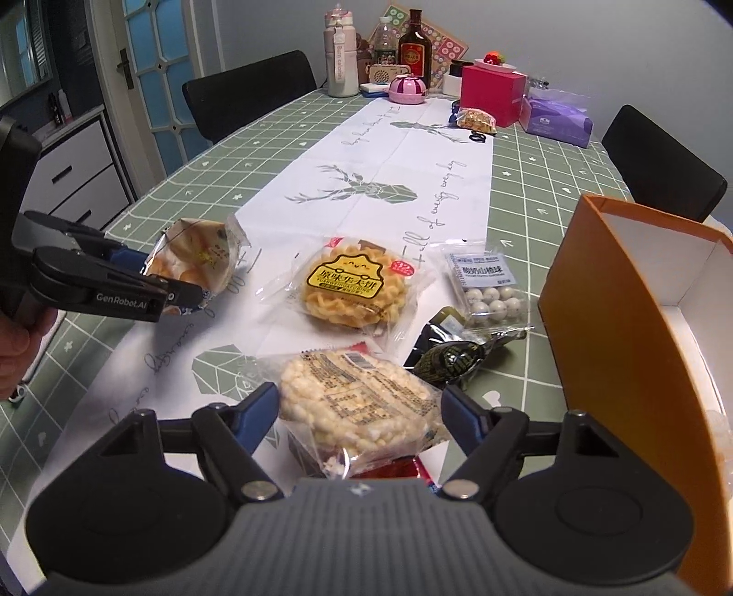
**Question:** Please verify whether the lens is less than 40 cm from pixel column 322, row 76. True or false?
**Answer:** False

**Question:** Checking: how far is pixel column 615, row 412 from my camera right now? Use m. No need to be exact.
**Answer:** ~0.16 m

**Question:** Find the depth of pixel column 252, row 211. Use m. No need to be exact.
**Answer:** ~0.40 m

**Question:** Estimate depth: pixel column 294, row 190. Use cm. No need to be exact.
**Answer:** ~43 cm

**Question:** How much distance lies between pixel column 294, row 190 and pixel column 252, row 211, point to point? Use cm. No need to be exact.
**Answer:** ~6 cm

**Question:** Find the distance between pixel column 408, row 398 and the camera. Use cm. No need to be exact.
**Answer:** ~14 cm

